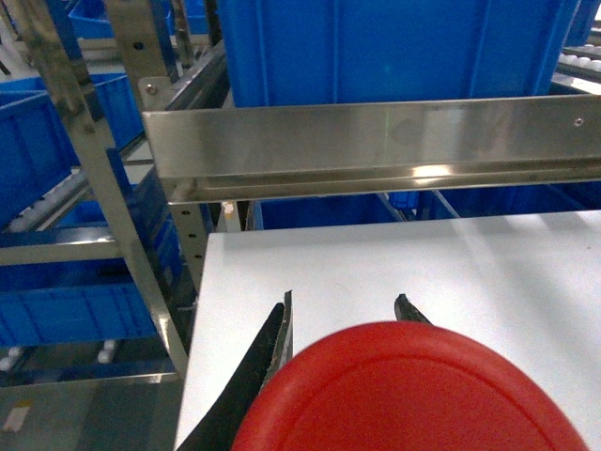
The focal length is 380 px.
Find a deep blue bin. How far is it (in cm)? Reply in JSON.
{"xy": [394, 48], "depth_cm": 35.3}
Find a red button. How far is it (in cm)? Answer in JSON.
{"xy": [413, 389], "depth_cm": 7.6}
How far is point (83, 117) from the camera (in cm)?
44.1
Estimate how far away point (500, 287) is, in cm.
42.6
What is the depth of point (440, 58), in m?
0.362
